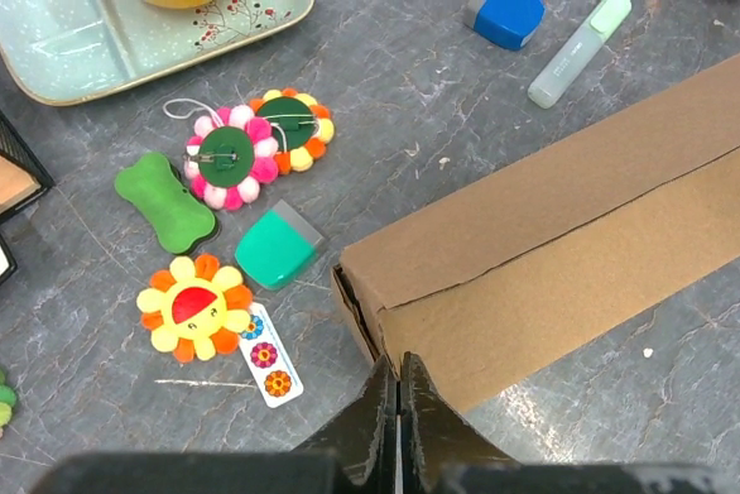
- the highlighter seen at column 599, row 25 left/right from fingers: 0.152m to the right
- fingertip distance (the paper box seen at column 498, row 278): 0.046m
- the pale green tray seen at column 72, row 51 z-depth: 0.354m
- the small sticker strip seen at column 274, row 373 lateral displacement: 0.086m to the left
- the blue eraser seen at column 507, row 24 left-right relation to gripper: right
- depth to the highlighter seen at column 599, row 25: 0.380m
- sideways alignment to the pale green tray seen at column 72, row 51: 0.239m to the left
